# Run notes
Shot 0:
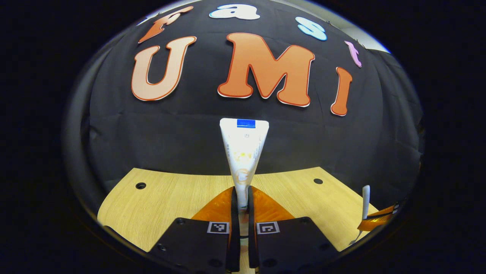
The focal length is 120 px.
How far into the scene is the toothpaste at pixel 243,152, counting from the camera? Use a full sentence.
Relative to the camera, the toothpaste at pixel 243,152 sits at a depth of 10.3 cm.

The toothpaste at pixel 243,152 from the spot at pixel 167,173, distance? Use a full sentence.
Measured point to point, the toothpaste at pixel 243,152 and the spot at pixel 167,173 are 58.8 cm apart.

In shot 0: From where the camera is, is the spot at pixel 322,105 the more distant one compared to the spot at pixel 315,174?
No.

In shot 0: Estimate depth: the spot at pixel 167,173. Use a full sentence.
Seen from the camera, the spot at pixel 167,173 lies at a depth of 51.1 cm.

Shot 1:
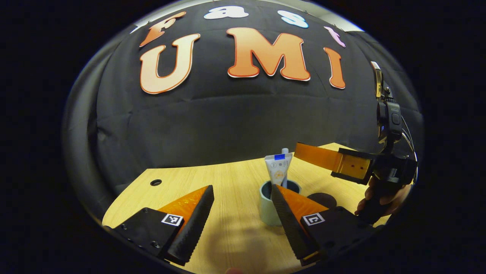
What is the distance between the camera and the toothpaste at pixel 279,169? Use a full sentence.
From the viewpoint of this photo, the toothpaste at pixel 279,169 is 20.2 cm away.

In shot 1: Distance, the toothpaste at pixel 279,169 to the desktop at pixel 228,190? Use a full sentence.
A straight line from the toothpaste at pixel 279,169 to the desktop at pixel 228,190 would be 23.1 cm long.

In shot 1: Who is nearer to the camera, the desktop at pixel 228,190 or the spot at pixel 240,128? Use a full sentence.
Between the desktop at pixel 228,190 and the spot at pixel 240,128, the one closer to the camera is the desktop at pixel 228,190.

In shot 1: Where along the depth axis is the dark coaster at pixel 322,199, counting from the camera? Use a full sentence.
The image puts the dark coaster at pixel 322,199 at a depth of 25.0 cm.

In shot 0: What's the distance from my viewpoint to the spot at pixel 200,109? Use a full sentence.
From the lens, the spot at pixel 200,109 is about 40.8 cm away.

